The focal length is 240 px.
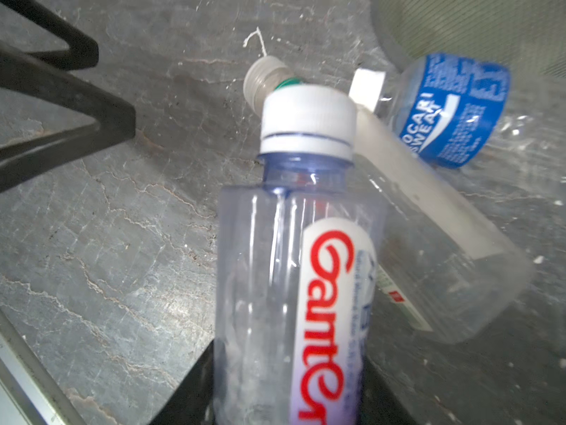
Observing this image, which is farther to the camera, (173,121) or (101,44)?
(101,44)

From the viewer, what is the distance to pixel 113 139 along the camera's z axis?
0.360 ft

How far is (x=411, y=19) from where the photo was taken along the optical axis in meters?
0.181

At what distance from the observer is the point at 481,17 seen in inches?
5.62

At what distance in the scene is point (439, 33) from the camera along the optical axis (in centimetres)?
16.7

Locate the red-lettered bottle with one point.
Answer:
(254, 275)

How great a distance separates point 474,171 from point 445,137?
0.067 metres

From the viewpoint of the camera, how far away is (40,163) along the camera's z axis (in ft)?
0.312

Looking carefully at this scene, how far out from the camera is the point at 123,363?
0.182 m

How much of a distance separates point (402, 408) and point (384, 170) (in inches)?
4.12

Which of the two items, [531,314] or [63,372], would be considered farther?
[63,372]

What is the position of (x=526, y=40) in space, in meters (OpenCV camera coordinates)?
(0.145, -0.096, 0.141)

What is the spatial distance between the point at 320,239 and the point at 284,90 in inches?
1.58

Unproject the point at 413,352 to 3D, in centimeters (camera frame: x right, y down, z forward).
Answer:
(9.0, 9.0, 16.3)

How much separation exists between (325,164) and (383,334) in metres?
0.151

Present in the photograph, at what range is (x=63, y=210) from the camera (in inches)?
8.61

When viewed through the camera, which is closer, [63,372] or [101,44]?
[63,372]

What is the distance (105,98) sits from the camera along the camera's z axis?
0.099m
